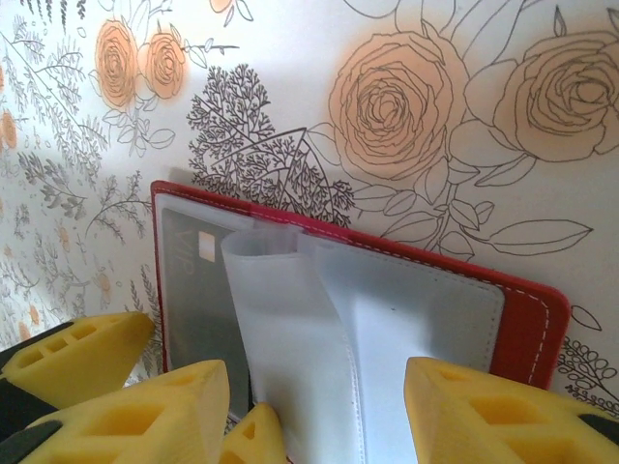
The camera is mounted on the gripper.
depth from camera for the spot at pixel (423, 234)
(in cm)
10.4 cm.
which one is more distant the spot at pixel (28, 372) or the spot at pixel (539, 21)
The spot at pixel (28, 372).
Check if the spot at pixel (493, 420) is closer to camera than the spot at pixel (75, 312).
Yep.
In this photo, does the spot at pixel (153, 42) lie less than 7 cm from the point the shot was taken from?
Nope.
